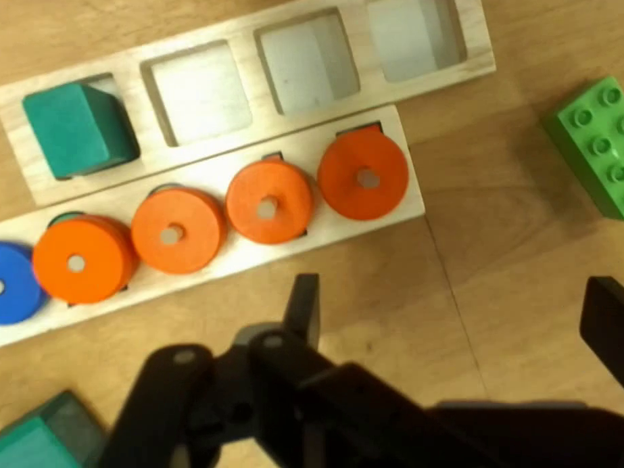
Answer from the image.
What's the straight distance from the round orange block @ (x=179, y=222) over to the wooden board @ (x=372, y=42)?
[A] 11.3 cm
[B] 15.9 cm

A

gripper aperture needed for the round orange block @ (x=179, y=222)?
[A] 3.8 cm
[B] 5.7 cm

A

